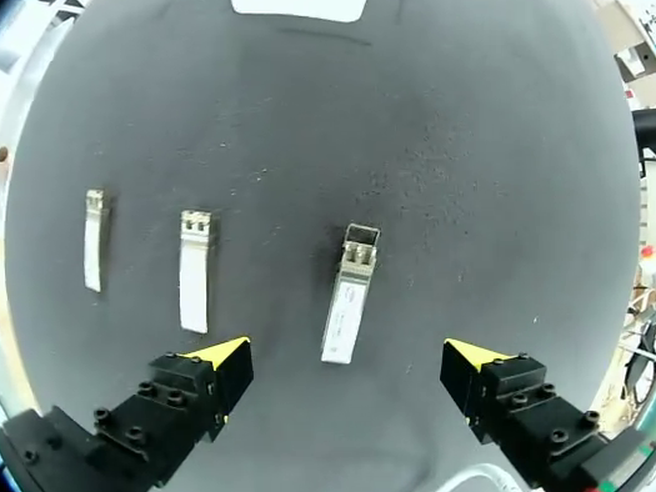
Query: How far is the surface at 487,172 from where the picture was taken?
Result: 4.7 inches
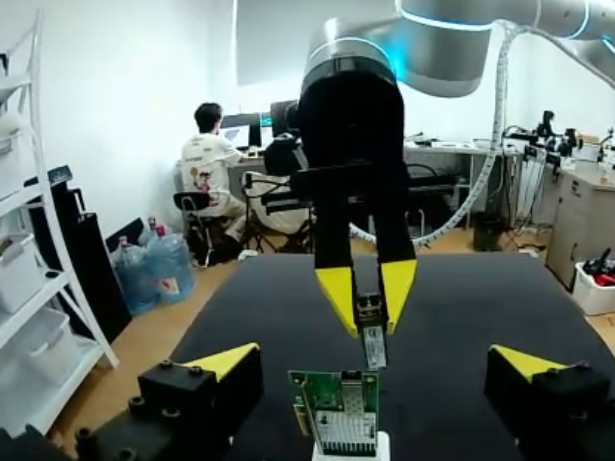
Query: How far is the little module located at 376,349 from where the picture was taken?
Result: 6.8 inches
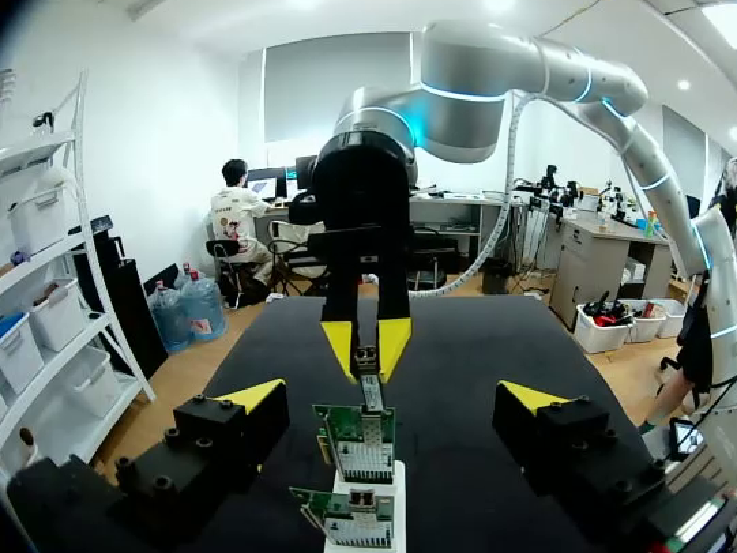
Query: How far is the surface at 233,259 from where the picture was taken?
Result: 82.9 inches
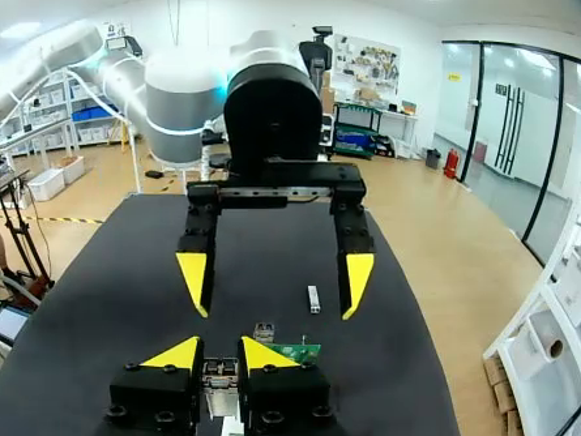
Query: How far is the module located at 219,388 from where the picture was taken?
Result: 3.7 inches
